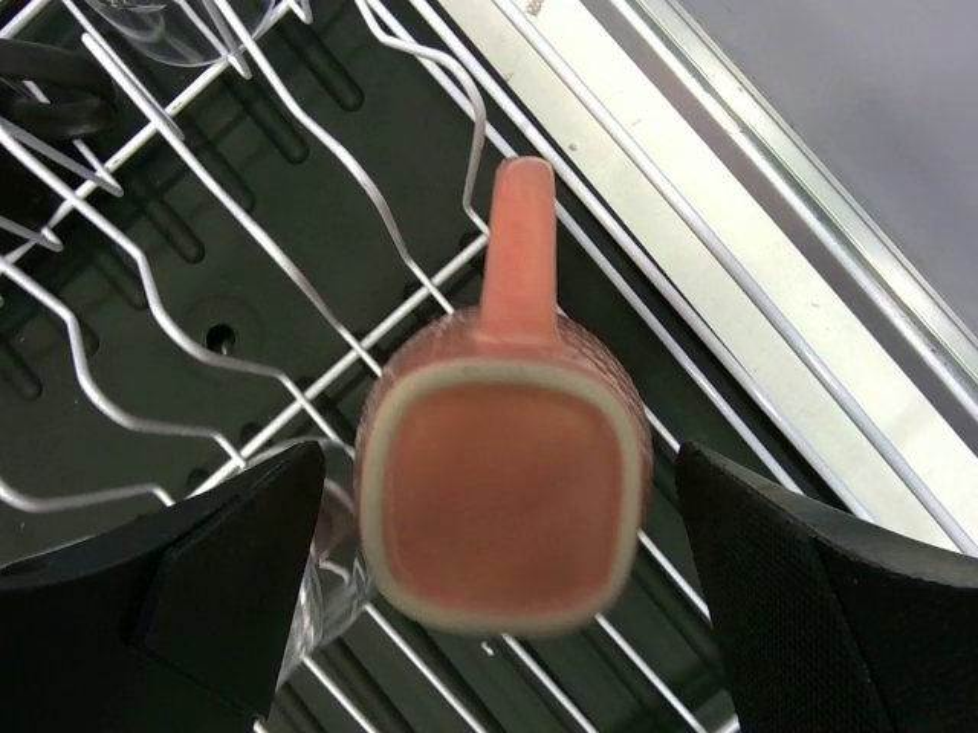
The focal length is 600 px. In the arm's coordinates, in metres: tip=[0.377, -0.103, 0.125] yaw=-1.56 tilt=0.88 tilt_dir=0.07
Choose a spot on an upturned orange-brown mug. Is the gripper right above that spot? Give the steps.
Upturned orange-brown mug: pixel (505, 512)
Spot straight below the gripper: (495, 448)
Gap right in the picture ≈ 0.005 m
Gap up in the picture ≈ -0.006 m
Picture right, in the arm's axes = (cos(yaw), sin(yaw)) = (cos(-1.56), sin(-1.56)) = (0.011, -1.000)
Picture up, in the arm's axes = (-sin(yaw), cos(yaw)) = (1.000, 0.011)
Move = gap right × picture right + gap up × picture up = 0.005 × (0.011, -1.000) + (-0.006) × (1.000, 0.011) = (-0.006, -0.005) m
Goal = tip + move = (0.377, -0.103) + (-0.006, -0.005) = (0.371, -0.108) m
Distance to move = √((-0.006)² + (-0.005)²) = 0.008 m
Lined up (within 0.02 m)? 0.008 < 0.02, so yes
